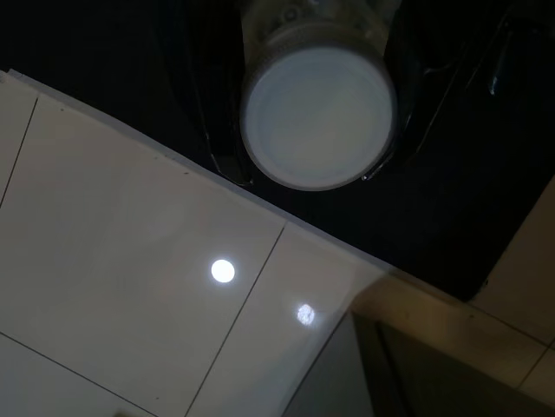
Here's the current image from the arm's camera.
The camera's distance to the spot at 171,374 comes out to 857 mm.
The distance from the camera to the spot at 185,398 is 868 mm.
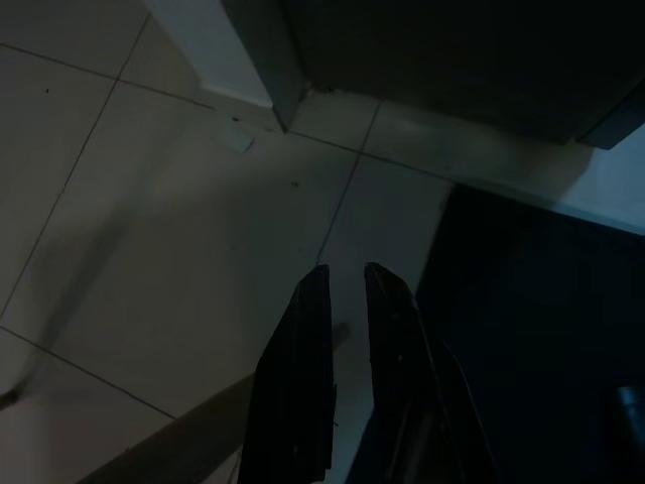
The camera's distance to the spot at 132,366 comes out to 839 mm.
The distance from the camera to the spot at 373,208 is 834 mm.
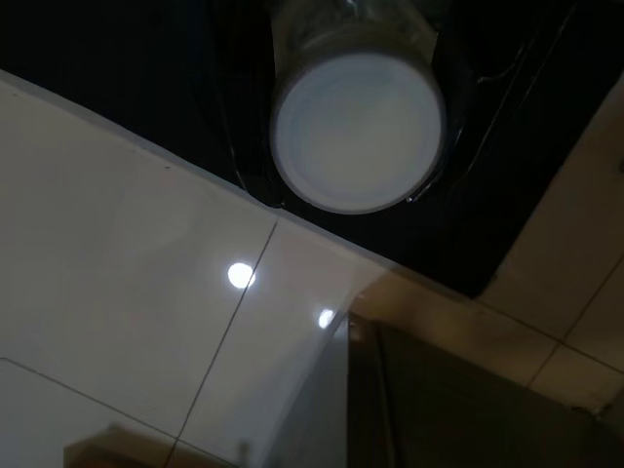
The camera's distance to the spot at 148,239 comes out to 823 mm.
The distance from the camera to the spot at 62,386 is 924 mm.
